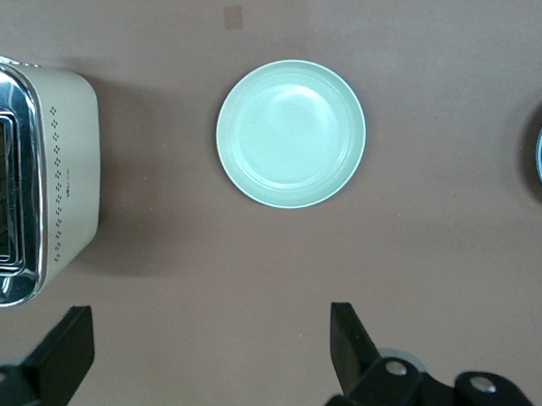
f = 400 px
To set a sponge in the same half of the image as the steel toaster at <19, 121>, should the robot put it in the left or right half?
left
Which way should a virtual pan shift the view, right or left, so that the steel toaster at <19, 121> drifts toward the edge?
right
